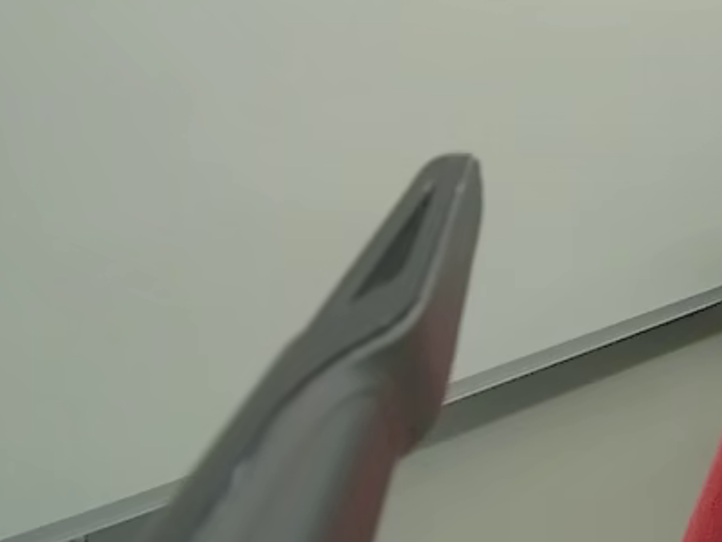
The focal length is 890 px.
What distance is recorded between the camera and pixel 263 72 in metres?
0.585

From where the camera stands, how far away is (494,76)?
63.4cm

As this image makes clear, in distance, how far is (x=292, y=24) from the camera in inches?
22.59

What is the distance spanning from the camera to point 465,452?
81.0 centimetres

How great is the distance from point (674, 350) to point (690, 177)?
0.214m

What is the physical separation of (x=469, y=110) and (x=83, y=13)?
250 mm

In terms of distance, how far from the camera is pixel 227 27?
56.4cm

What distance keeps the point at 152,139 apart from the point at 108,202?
4.7cm

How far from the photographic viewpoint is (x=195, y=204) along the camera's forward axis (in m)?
0.619

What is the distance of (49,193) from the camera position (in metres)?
0.588

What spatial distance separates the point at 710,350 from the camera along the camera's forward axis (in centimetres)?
86.7

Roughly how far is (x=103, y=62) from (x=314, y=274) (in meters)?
0.204

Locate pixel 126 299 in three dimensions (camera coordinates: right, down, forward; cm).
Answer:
(-14.3, 1.5, 63.9)

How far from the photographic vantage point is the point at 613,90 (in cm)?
66.9

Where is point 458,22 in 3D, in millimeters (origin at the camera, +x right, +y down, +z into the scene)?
(63, -170, 603)

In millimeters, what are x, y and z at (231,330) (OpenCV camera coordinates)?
(-84, 39, 675)

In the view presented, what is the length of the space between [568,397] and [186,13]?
496mm
